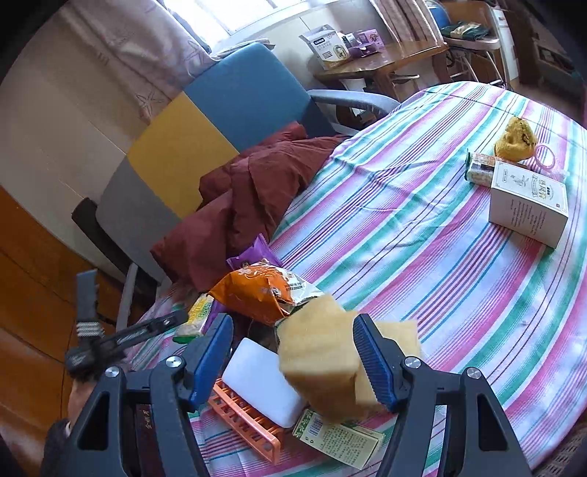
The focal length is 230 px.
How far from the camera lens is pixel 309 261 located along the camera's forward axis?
11.83 inches

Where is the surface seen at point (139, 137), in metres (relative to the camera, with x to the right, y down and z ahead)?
(-0.657, -0.511, 0.703)

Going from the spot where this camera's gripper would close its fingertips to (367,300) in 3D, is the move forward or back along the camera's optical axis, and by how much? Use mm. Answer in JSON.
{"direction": "forward", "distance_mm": 97}

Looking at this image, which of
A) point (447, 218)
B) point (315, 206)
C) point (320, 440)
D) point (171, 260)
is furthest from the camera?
point (171, 260)

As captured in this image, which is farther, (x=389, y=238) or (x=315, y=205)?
(x=315, y=205)

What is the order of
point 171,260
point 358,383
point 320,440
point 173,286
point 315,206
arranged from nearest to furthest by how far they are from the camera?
point 358,383, point 320,440, point 315,206, point 171,260, point 173,286

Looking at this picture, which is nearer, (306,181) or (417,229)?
(417,229)

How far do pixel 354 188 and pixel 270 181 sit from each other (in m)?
0.131

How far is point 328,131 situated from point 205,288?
81.4 cm

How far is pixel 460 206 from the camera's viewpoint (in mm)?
211

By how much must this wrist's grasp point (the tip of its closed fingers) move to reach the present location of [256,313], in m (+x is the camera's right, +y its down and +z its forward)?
(-0.039, 0.024, 0.104)

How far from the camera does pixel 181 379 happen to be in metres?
0.066

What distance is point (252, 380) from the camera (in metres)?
0.190

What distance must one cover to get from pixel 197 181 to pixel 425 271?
88.1 centimetres

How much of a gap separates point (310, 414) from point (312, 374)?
0.214ft

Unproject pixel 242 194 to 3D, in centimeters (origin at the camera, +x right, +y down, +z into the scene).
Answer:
(-8.0, -10.0, 34.7)

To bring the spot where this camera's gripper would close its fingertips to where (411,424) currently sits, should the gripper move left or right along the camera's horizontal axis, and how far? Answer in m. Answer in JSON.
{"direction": "right", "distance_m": 0.034}

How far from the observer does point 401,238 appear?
24.1 centimetres

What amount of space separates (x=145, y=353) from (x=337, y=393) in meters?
0.499

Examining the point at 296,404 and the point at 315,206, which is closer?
the point at 296,404

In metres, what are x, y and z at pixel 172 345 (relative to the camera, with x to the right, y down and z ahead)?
(-0.226, 0.168, 0.361)

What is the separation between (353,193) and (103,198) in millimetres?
1127

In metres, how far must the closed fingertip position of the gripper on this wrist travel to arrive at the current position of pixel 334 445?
0.119

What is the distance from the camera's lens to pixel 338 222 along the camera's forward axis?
1.008 ft

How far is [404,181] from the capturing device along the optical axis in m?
0.275

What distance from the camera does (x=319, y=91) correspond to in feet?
2.426

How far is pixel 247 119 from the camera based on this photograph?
2.468 feet
